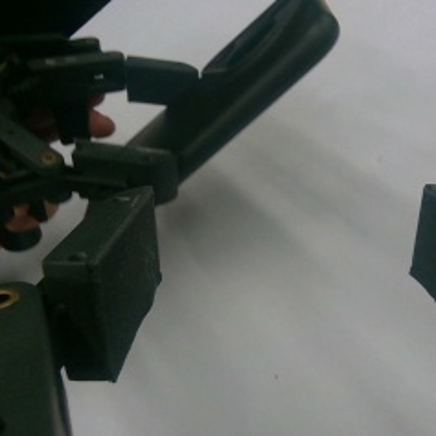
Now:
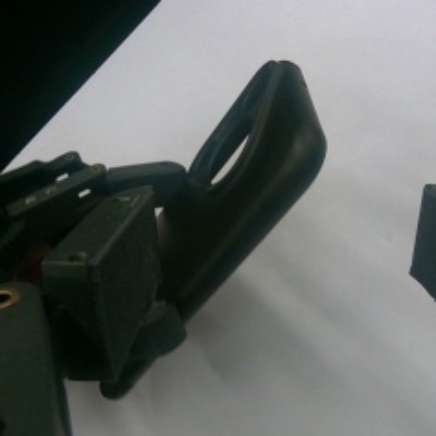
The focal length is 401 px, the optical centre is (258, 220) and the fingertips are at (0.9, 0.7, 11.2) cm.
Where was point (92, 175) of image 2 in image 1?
[111, 59]
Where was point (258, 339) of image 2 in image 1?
[240, 231]
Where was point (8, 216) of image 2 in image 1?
[27, 68]
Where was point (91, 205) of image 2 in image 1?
[100, 84]
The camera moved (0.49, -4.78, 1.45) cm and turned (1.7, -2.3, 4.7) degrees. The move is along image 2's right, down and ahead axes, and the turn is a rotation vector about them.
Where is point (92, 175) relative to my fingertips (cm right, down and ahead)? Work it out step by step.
Match in image 1: (111, 59)
Lens distortion: small
With the camera's turn undone = (111, 59) rotated by (-1.7, 2.3, -4.7) degrees = (119, 86)
Parallax in y = 86 - 175 = -89 px
Pixels from centre = 86 - 220 = -134 px
Depth = (focal length * move down - pixels from centre * move ahead) / parallax = (401 * (-4.78) - (-134) * 1.45) / (-89) = (-1916.78 - (-194.3)) / (-89) = -1722.48 / (-89) = 19.4 cm
Right of the camera = (x - centre x) * depth / focal length = (92 - 258) * 19.4 / 401 = -8.0 cm
Down from the camera = (y - centre y) * depth / focal length = (175 - 220) * 19.4 / 401 = -2.2 cm
From the fingertips = (right, down, depth) - fingertips = (-8.0, -2.2, 19.4) - (0.9, 0.7, 11.2) = (-8.9, -2.9, 8.2) cm
Is that point where the fingertips would close? no
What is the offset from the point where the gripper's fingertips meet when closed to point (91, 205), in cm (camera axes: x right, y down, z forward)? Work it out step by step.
Match in image 1: (100, 84)
Lens distortion: small
With the camera's turn undone = (100, 84) rotated by (-1.7, 2.3, -4.7) degrees = (110, 111)
Parallax in y = 111 - 205 = -94 px
Pixels from centre = 111 - 220 = -109 px
Depth = (focal length * move down - pixels from centre * move ahead) / parallax = (401 * (-4.78) - (-109) * 1.45) / (-94) = (-1916.78 - (-158.05)) / (-94) = -1758.73 / (-94) = 18.7 cm
Right of the camera = (x - centre x) * depth / focal length = (91 - 258) * 18.7 / 401 = -7.8 cm
Down from the camera = (y - centre y) * depth / focal length = (205 - 220) * 18.7 / 401 = -0.7 cm
From the fingertips = (right, down, depth) - fingertips = (-7.8, -0.7, 18.7) - (0.9, 0.7, 11.2) = (-8.7, -1.4, 7.5) cm
Is that point where the fingertips would close? no
